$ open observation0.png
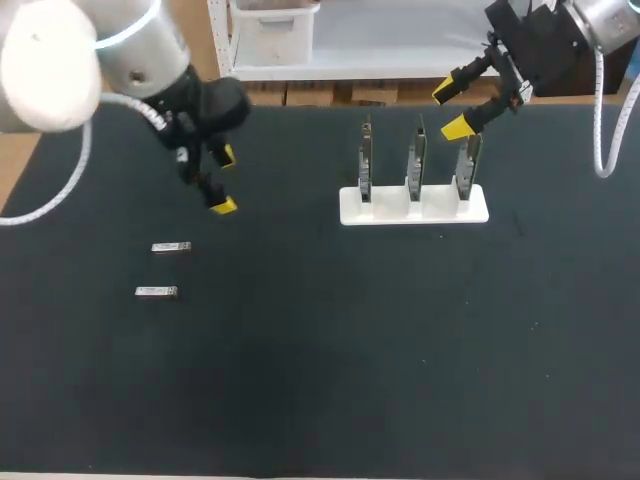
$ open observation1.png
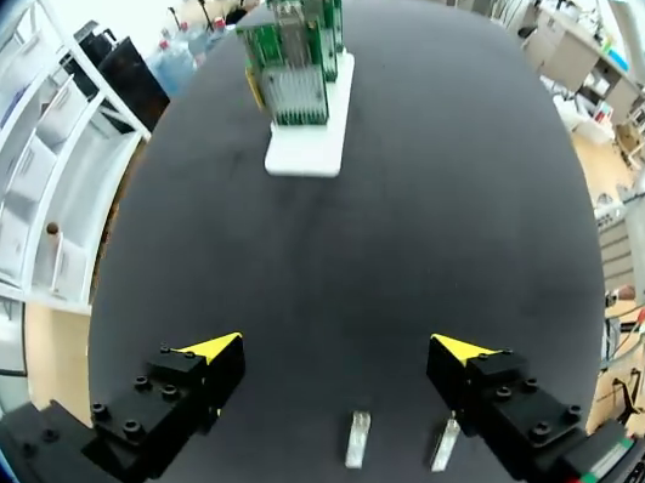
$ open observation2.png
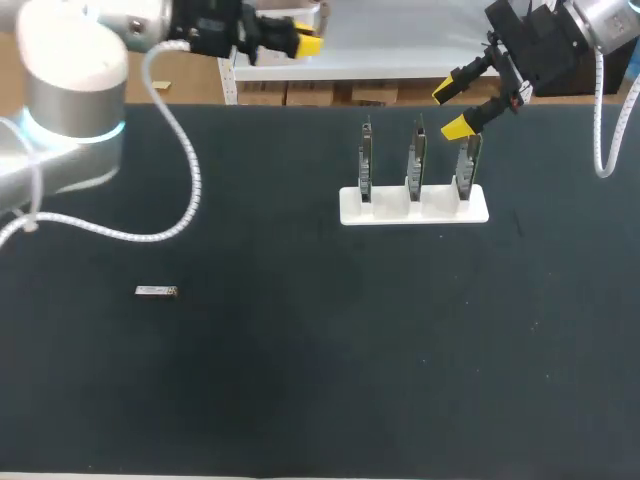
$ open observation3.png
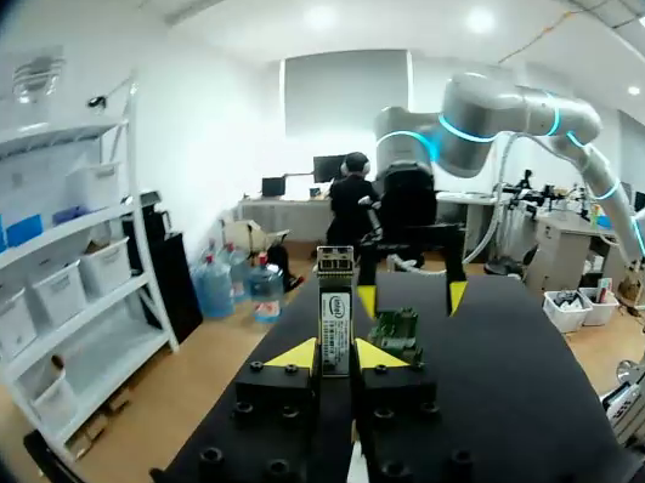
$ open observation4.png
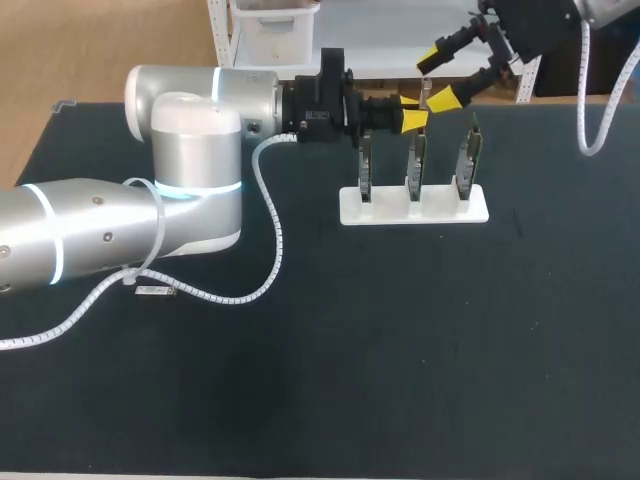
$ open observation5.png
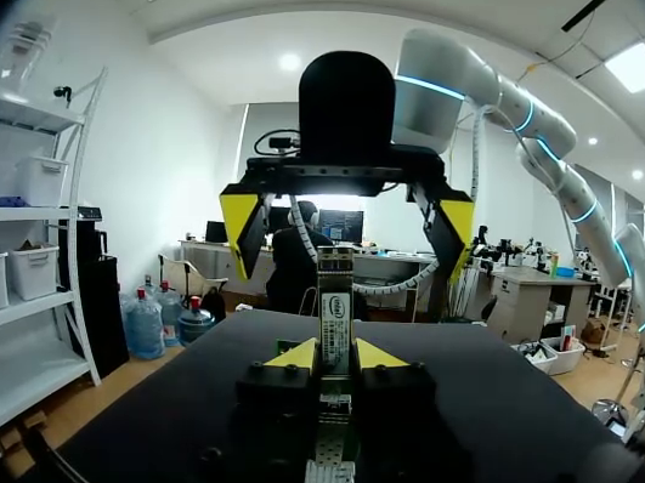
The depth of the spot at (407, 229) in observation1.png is 0.22 meters.
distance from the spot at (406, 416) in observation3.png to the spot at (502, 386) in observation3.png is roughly 0.42 meters
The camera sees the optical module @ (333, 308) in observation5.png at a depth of 0.11 meters.
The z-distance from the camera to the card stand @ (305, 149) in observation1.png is 0.26 meters.
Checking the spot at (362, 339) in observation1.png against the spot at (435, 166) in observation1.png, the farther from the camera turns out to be the spot at (435, 166) in observation1.png.
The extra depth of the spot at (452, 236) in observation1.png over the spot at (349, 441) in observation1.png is 0.05 meters.
